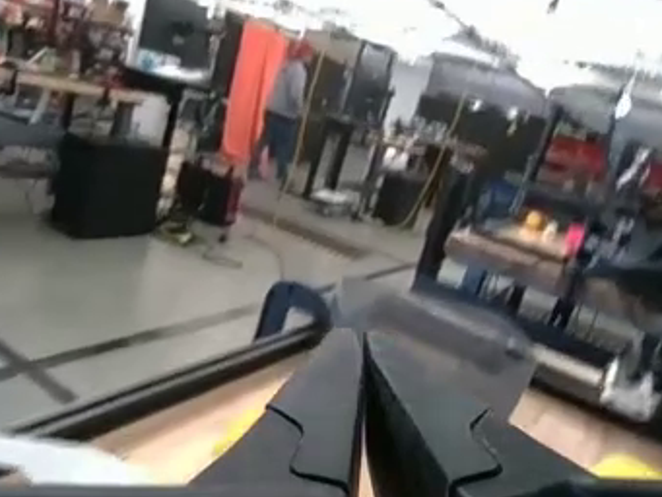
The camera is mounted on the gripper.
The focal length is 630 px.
<question>Find the distance between the point at (14, 32) and the point at (257, 49).
A: 2.0 m B: 3.5 m</question>
<answer>A</answer>
<question>The point at (14, 32) is how far from the camera?
A: 6.1 m B: 3.7 m</question>
<answer>B</answer>
<question>What's the camera depth reading for the point at (152, 92)?
A: 18.8 m B: 4.1 m C: 1.9 m D: 8.8 m</question>
<answer>B</answer>
<question>Say whether the point at (183, 181) is located less than 2.2 m from the camera that shot this.
A: No B: Yes</question>
<answer>A</answer>
<question>What is the distance between the camera and the point at (286, 160)?
A: 7.9 m B: 11.3 m C: 5.5 m D: 3.8 m</question>
<answer>C</answer>
<question>I need to know: is the point at (198, 309) nearer the camera than the point at (257, 49) is?
A: Yes B: No</question>
<answer>A</answer>
